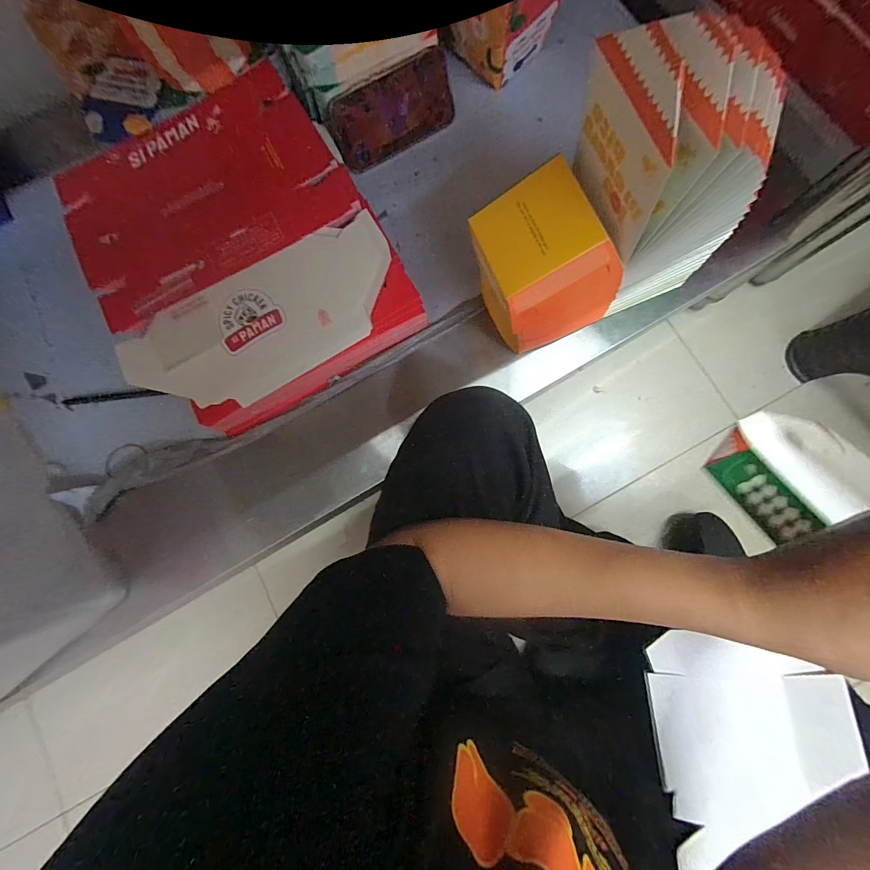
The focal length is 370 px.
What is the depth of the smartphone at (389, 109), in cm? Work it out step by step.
Edges: (333, 140), (448, 78)
Real span parallel to the image plane ≈ 16.7 cm
Span in the image = √((448 − 333)² + (140 − 78)²) = 131 px
Distance from the camera = focal length × real span ÷ span in the image = 370 × 16.7 ÷ 131 = 47.2 cm
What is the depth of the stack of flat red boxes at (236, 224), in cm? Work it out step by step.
Edges: (156, 125), (307, 398)
Real span parallel to the image plane ≈ 37.3 cm
Span in the image = √((307 − 156)² + (398 − 125)²) = 312 px
Distance from the camera = focal length × real span ÷ span in the image = 370 × 37.3 ÷ 312 = 44.2 cm
